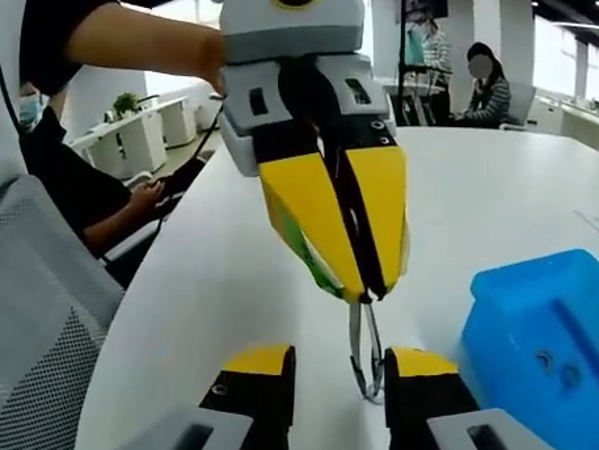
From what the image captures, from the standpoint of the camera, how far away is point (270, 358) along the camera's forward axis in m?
0.093

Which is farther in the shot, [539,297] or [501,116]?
[501,116]

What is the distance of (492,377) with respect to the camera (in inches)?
4.39

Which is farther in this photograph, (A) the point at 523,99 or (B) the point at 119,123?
(B) the point at 119,123

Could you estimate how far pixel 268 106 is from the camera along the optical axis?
0.350 feet

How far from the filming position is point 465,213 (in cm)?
27.9

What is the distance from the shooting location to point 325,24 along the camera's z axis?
11.5cm

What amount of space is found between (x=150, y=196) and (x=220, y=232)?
536 millimetres

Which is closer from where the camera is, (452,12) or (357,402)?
(357,402)

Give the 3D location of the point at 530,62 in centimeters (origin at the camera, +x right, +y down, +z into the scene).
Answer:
(330.6, -249.2, 248.2)

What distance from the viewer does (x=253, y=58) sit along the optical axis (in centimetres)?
12.7

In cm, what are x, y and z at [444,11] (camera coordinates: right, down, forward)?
(80.7, -130.2, 111.5)

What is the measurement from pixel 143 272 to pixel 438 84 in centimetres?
238.8

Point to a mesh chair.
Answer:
[13,337]

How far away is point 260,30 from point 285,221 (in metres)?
0.101

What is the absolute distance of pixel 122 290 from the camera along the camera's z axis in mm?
237

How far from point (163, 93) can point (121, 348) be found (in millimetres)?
4771

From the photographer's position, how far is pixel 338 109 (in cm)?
10.8
